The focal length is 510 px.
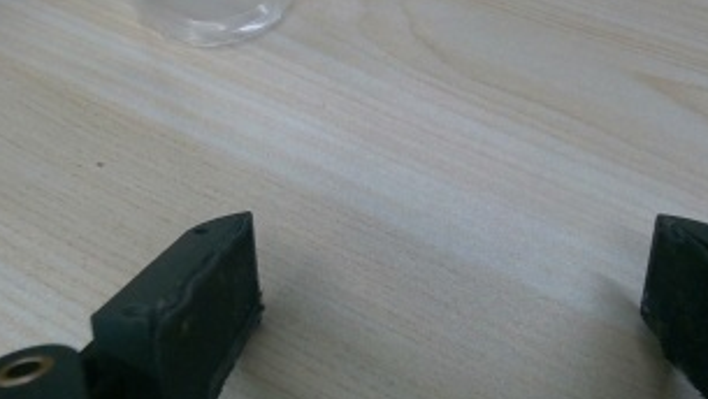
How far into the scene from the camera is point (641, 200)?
4.39 inches

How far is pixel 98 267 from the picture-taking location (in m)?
0.115

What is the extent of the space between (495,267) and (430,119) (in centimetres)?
4.3

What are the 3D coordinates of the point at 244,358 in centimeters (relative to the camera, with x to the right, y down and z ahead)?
(-2.1, 3.1, 10.2)

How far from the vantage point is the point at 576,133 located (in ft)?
0.402

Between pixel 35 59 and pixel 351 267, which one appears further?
pixel 35 59

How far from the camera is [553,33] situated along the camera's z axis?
14.1cm

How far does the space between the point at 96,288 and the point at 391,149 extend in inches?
2.83

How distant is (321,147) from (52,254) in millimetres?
64

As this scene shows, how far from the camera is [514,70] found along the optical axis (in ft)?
0.441

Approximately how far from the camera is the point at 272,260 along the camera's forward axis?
0.368 ft

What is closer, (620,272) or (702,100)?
(620,272)

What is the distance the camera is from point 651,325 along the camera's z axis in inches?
3.71

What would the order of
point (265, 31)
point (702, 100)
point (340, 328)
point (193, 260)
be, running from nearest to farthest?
point (193, 260), point (340, 328), point (702, 100), point (265, 31)

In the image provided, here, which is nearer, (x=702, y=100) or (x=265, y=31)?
(x=702, y=100)

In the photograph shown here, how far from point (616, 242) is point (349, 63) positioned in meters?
0.083

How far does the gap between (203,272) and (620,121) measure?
108 millimetres

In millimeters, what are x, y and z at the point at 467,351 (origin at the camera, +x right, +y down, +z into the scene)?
(23, 30, 98)

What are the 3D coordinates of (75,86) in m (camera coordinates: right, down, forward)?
(-0.074, -0.030, 0.143)

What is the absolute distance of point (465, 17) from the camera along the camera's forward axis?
0.147m

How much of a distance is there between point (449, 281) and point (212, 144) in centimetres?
6.7

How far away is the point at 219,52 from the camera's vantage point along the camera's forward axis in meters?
0.146

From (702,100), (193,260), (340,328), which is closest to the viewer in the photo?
(193,260)
